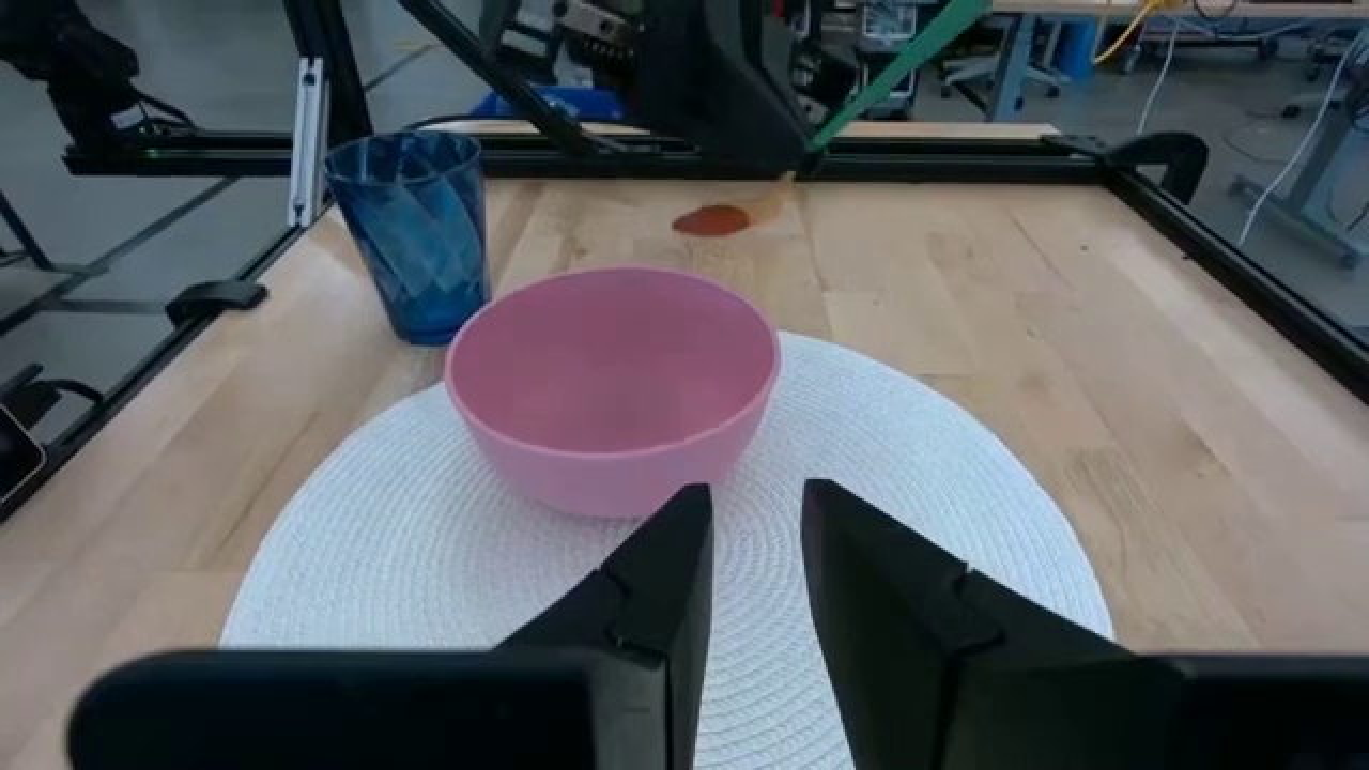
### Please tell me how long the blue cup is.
133 millimetres.

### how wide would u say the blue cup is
71 millimetres.

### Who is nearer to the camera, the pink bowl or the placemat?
The placemat.

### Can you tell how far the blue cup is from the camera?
423 millimetres.

